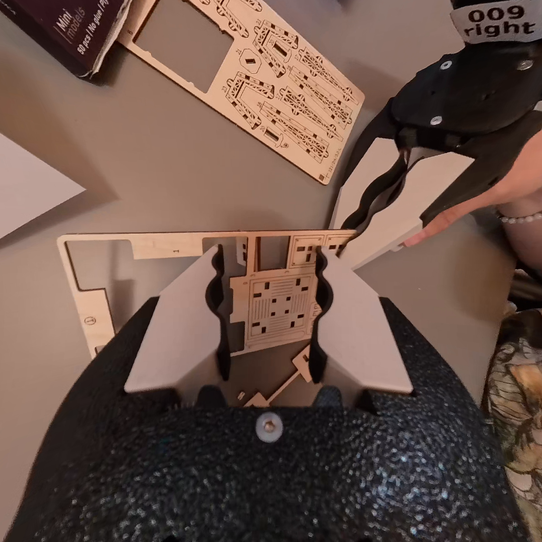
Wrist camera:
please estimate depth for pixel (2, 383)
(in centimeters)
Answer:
approx. 12.4 centimeters
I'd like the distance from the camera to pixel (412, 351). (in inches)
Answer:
approx. 2.8 inches
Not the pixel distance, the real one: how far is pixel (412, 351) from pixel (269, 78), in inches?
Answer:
approx. 7.9 inches
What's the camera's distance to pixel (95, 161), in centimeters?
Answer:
approx. 13.6 centimeters
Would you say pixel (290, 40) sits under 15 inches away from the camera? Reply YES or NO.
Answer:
YES
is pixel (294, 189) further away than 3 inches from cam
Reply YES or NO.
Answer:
YES
